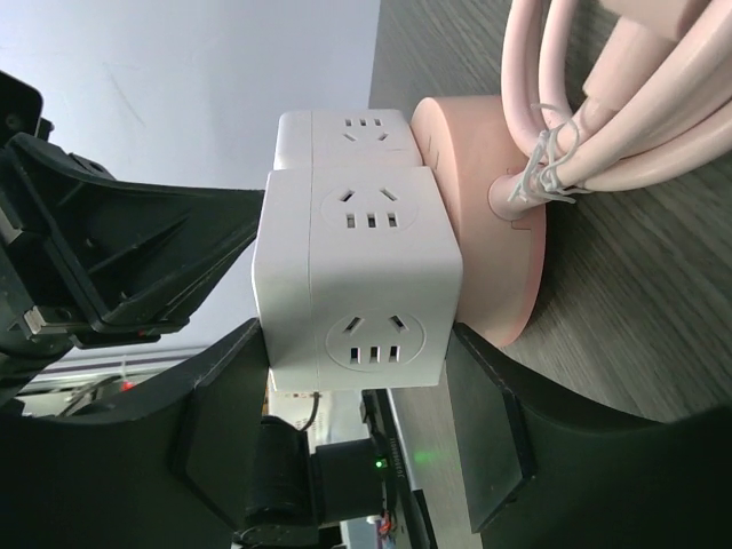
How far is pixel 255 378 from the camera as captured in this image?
11.9 cm

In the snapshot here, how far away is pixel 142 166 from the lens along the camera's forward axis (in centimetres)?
46.4

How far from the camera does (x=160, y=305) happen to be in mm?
194

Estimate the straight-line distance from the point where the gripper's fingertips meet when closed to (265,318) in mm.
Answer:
35

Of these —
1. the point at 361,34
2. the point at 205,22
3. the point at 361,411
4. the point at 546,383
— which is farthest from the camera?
the point at 361,411

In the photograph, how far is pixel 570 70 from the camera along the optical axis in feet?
0.437

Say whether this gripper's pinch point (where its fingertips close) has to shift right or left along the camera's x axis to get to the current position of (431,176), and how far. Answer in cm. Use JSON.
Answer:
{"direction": "right", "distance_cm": 2.4}

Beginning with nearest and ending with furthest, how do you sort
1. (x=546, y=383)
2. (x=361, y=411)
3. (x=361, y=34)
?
(x=546, y=383) < (x=361, y=34) < (x=361, y=411)

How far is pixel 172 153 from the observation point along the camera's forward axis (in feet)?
1.505

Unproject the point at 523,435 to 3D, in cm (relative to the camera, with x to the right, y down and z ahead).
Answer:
(2.5, 2.6, 7.1)

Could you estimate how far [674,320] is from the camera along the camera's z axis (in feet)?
0.345

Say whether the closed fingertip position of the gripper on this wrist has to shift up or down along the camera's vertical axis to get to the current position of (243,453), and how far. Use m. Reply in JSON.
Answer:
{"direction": "down", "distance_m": 0.026}

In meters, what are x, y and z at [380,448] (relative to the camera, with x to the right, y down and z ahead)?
(0.010, 0.146, 0.373)

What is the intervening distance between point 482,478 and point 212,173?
0.461 meters

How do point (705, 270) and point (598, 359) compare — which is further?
point (598, 359)

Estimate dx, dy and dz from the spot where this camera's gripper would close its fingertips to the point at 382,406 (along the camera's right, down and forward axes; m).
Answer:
(0.016, 0.100, 0.250)

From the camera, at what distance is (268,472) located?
1.089 feet

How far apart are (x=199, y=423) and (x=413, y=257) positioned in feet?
0.224

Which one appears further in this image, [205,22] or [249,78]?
[249,78]

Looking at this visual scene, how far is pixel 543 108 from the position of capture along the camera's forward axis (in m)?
0.129

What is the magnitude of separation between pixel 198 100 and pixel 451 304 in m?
0.387

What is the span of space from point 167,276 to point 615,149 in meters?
0.165

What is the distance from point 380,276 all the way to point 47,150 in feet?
0.568

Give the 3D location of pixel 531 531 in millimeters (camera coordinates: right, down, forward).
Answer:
(27, 42, 73)

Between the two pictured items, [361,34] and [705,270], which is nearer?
[705,270]

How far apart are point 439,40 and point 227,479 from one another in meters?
0.222

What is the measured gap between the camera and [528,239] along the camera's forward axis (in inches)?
5.42
